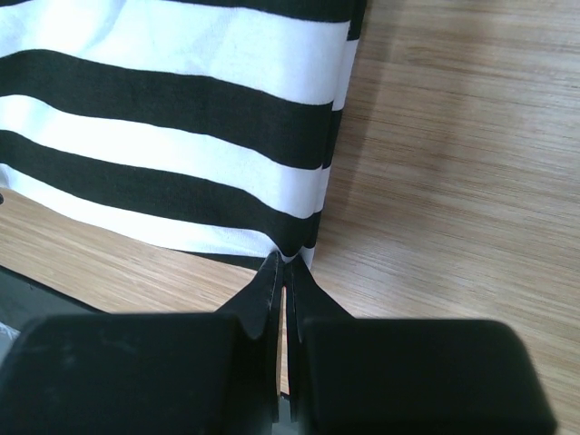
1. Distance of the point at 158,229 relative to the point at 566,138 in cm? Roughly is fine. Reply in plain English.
The distance separating the point at 566,138 and the point at 158,229 is roughly 15 cm.
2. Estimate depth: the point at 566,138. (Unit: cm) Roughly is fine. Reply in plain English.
The point at 566,138 appears at a camera distance of 9 cm.
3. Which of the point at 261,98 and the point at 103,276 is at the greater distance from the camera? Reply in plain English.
Between the point at 261,98 and the point at 103,276, the object deeper in the scene is the point at 103,276.
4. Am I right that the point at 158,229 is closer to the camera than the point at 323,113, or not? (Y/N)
N
